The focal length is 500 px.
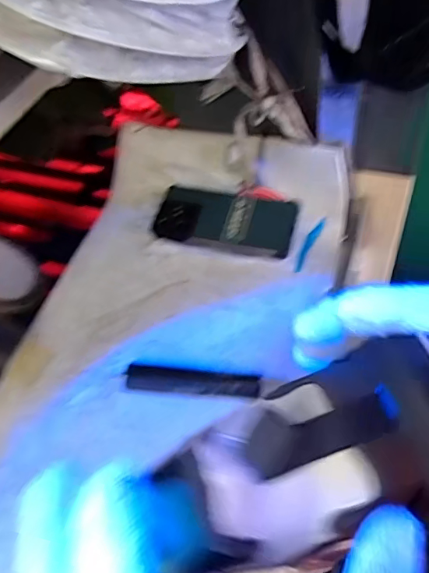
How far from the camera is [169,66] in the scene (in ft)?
1.171

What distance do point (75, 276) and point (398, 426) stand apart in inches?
17.84

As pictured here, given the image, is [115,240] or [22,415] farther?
[115,240]

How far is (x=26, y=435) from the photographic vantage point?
0.476 metres

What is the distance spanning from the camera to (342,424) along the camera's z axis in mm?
200

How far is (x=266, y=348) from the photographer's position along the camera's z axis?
0.501m

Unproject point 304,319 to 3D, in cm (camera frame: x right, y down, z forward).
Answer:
(4.6, 1.6, 25.5)

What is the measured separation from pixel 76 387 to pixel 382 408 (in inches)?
14.27

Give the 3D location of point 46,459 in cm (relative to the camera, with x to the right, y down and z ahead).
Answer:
(-14.8, 15.2, 46.4)

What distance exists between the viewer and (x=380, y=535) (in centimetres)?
18.5

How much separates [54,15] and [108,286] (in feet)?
1.024

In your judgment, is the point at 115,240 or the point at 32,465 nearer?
the point at 32,465

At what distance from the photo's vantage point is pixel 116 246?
0.601m

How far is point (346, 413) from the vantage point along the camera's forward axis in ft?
0.664

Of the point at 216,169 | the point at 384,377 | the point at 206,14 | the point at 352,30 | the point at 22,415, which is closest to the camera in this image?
the point at 384,377

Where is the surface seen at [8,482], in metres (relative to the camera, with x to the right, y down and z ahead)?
(-0.175, 0.166, 0.451)

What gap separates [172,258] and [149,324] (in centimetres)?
8.4

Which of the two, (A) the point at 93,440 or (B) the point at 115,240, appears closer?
(A) the point at 93,440

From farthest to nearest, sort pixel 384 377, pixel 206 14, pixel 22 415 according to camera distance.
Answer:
pixel 22 415 → pixel 206 14 → pixel 384 377

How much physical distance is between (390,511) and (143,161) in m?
0.543

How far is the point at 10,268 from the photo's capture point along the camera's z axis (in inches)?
23.43

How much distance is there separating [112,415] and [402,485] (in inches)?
12.92

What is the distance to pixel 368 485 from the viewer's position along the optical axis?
0.196 metres
